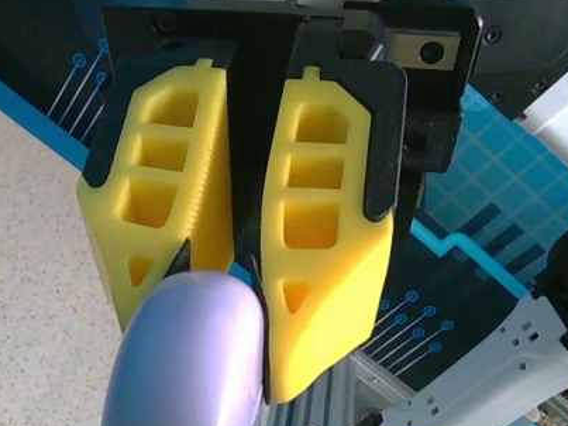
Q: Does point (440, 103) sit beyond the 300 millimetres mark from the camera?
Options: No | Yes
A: No
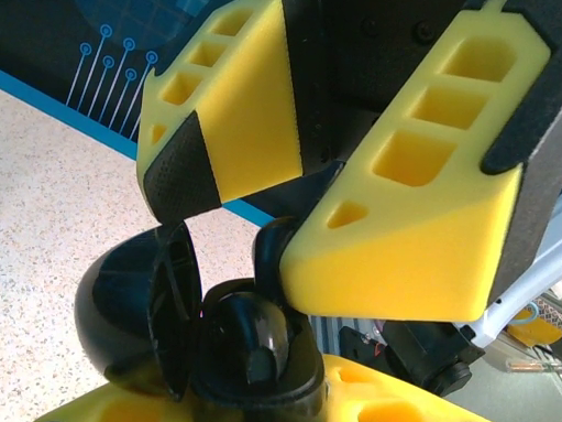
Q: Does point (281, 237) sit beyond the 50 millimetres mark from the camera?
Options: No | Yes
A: Yes
